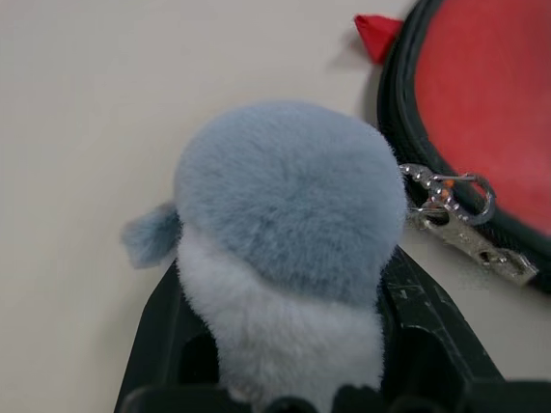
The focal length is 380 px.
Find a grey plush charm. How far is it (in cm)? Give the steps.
Location: (290, 201)
Opposite edges: (205, 321), (401, 177)
Size in pixels = sqrt((401 - 205)^2 + (321 - 177)^2) = 243 px
Real size: about 4.6 cm
Depth = focal length * real size / size in pixels = 380 * 4.6 / 243 = 7.2 cm
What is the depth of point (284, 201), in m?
0.07
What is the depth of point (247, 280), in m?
0.06
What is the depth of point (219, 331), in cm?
6.3
